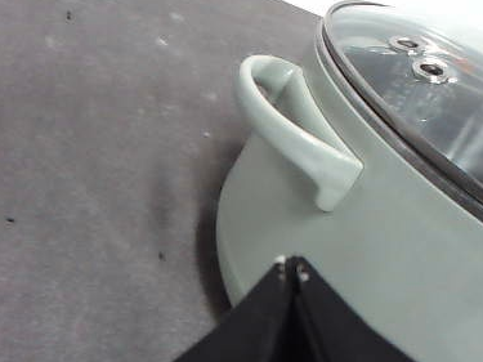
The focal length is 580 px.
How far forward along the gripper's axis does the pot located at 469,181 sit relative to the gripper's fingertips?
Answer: Along where the gripper points, the separation between its tips and the pot located at 469,181 is 6.2 cm.
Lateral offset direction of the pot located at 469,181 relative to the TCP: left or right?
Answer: Relative to my fingers, the pot located at 469,181 is on my right.
